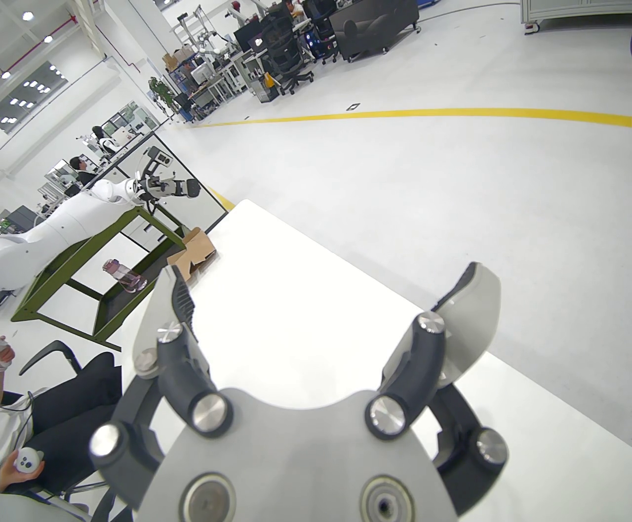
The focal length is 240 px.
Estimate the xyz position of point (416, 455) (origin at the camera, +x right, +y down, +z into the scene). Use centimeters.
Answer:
(2.3, 4.7, 4.9)

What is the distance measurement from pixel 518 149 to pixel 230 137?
3337 millimetres

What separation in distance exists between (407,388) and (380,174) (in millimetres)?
1621

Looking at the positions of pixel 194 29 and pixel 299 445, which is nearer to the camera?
pixel 299 445

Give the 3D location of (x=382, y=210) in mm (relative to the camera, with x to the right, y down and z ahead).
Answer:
(408, -210, 1346)

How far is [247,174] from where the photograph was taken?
2.381 m

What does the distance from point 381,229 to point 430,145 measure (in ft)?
2.352

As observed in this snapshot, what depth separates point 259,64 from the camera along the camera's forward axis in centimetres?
309.0

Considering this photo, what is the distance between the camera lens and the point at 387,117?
1.910 m

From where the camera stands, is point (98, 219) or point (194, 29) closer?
point (98, 219)

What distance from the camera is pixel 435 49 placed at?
229.1 centimetres

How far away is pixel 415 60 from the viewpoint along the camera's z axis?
2.358 m

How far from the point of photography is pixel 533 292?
78.4 cm

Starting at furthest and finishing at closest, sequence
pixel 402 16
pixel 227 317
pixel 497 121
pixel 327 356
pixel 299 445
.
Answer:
pixel 402 16 → pixel 497 121 → pixel 227 317 → pixel 327 356 → pixel 299 445

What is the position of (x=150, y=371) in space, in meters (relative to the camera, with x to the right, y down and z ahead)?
(-0.050, 0.039, 0.069)

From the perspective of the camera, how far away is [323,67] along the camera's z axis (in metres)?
3.590

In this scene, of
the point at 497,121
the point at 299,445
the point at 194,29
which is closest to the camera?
the point at 299,445

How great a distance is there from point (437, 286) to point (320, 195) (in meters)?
1.009

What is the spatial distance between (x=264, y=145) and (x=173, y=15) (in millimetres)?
4644

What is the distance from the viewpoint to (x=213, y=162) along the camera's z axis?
3046 millimetres

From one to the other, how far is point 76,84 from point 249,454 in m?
7.396

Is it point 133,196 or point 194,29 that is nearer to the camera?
point 133,196

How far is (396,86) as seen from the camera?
7.081 feet
